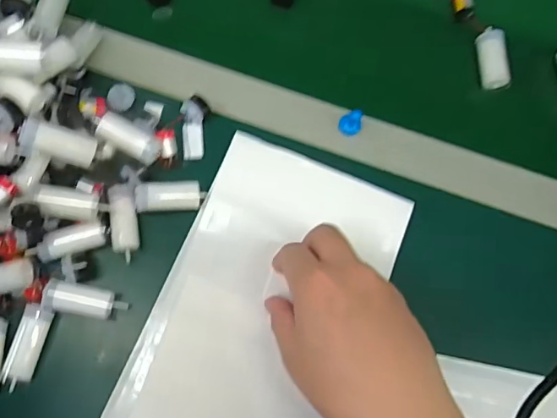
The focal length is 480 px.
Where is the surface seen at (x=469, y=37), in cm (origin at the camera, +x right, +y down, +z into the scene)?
(17.4, -16.0, 46.2)

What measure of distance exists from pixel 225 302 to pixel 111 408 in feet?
0.351

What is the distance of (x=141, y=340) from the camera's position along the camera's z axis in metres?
0.346

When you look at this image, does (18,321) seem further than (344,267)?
Yes

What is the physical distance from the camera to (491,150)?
0.481m

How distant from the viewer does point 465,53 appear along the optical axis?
1.539ft

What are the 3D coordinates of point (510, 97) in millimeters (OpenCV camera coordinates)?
(212, -105, 471)

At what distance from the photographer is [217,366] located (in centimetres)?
35.3

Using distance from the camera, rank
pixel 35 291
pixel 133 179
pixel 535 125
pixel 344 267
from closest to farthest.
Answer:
pixel 344 267, pixel 35 291, pixel 133 179, pixel 535 125

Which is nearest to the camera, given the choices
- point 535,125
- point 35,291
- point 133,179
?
point 35,291

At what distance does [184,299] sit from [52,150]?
0.143 metres

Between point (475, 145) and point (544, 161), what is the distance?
0.190ft

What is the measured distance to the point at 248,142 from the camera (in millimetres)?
385

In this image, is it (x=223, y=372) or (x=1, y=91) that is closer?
(x=1, y=91)

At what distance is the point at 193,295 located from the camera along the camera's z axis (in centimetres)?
36.0

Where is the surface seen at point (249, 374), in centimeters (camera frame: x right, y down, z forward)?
(-2.3, 11.8, 35.4)

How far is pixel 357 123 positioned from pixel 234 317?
0.187 m

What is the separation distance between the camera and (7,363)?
31.7 cm

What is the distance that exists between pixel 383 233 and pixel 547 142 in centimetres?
19.6

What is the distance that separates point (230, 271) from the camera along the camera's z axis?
1.202ft

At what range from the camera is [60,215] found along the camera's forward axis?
0.335 metres
